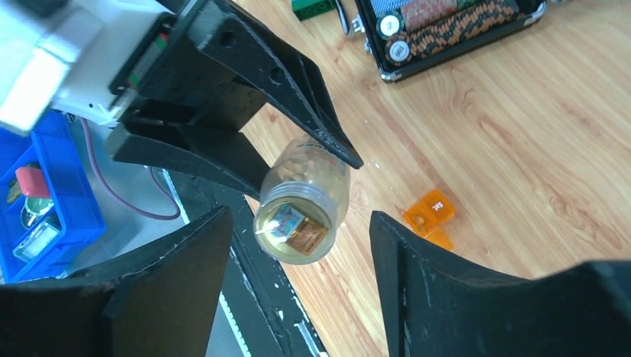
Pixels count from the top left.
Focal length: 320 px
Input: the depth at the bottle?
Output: 0.15 m
